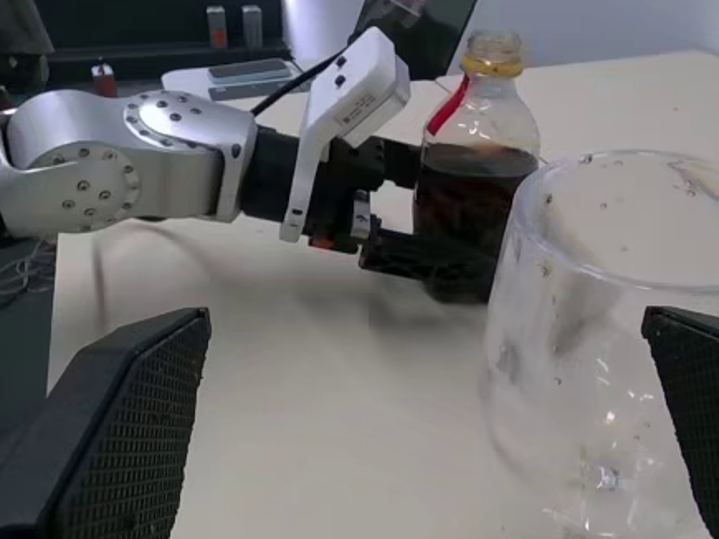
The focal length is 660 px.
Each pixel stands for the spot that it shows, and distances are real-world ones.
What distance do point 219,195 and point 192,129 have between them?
0.04 meters

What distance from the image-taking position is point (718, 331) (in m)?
0.09

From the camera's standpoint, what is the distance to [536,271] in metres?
0.15

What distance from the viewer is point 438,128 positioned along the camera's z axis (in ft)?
1.11

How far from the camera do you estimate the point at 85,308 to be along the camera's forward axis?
0.38 metres

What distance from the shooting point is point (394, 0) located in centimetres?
87.1

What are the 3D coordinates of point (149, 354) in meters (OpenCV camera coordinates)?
(-0.025, 0.010, 0.078)

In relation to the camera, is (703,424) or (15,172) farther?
(15,172)

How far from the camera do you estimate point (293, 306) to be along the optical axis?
1.245 ft

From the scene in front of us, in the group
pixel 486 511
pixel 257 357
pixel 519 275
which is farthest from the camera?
pixel 257 357

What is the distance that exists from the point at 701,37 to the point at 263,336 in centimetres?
70.0

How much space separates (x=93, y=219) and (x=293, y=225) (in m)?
0.10

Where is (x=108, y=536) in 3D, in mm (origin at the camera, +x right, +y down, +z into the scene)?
(-25, 27, 66)

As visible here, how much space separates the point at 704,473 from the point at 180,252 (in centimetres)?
37.4

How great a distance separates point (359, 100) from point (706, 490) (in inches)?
9.65

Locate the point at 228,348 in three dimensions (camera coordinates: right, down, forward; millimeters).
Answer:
(-70, 42, 351)

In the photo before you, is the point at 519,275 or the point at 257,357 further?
the point at 257,357

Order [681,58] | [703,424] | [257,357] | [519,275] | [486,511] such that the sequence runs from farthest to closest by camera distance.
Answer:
[681,58] > [257,357] > [486,511] > [519,275] > [703,424]

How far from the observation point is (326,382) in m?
0.33

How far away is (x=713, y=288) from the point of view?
0.13 m

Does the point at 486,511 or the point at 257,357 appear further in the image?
the point at 257,357

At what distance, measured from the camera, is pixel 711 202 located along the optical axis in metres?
0.17
